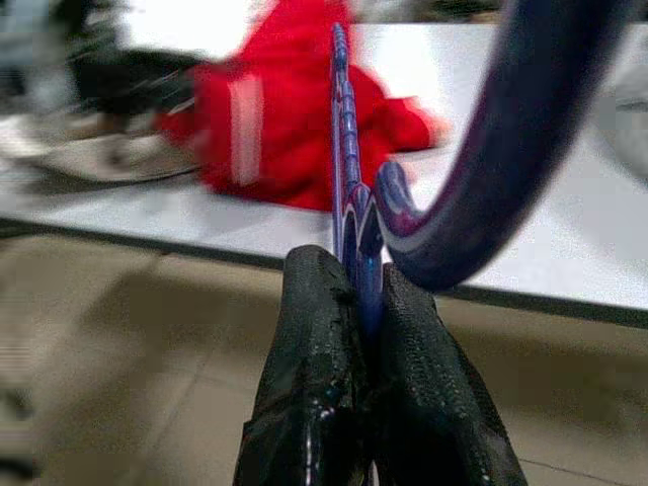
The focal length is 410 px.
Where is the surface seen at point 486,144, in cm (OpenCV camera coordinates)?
(1.8, -1.0, 4.5)

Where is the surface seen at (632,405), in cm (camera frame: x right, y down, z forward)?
(63.2, 34.7, 83.7)

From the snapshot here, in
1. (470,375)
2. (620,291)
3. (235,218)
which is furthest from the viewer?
(235,218)

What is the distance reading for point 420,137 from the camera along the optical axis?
0.354 m

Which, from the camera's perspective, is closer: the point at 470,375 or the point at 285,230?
the point at 470,375

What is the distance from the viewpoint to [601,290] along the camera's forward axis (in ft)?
0.761

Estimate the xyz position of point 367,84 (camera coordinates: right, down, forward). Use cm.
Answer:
(3.3, -12.3, 32.8)

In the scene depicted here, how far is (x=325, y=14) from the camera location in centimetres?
35.6

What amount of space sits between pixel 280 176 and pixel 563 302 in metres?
0.190

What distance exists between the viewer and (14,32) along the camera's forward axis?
0.293 metres

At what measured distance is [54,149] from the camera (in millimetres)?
343

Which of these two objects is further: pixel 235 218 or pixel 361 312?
pixel 235 218

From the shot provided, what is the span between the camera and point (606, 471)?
772 millimetres

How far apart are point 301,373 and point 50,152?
37.6 centimetres

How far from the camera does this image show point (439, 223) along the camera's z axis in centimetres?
5.5

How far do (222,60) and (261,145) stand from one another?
0.087 meters

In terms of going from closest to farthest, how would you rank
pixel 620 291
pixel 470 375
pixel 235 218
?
pixel 470 375, pixel 620 291, pixel 235 218

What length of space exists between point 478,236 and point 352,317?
2.6 centimetres

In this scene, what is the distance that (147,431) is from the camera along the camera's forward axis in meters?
0.866

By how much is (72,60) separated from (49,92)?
3.4 centimetres

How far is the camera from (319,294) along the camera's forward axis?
0.228 ft

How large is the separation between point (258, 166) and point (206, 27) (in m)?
0.167
